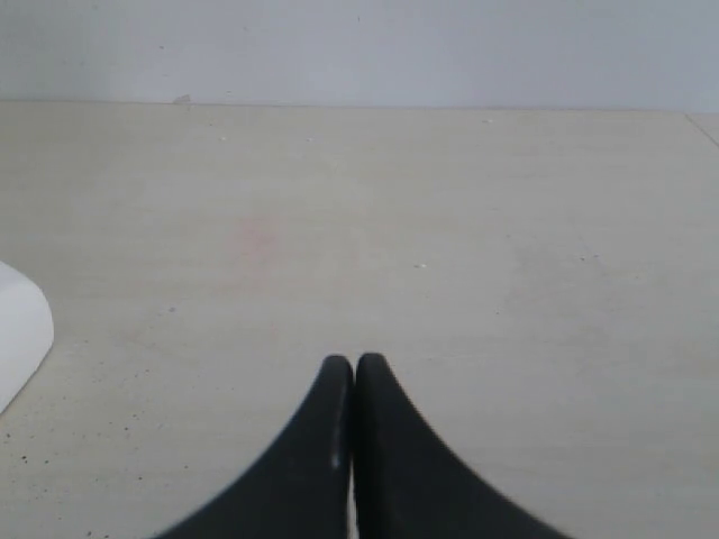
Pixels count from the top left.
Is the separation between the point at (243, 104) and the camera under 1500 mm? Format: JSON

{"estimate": true}

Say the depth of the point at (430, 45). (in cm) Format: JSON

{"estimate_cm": 62.2}

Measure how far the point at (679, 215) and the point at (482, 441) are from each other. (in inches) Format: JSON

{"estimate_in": 12.3}

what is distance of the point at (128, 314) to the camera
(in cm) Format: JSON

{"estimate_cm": 37.5}

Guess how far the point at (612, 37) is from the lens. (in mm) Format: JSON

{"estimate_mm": 610}

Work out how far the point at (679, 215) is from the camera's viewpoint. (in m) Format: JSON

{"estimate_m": 0.484}

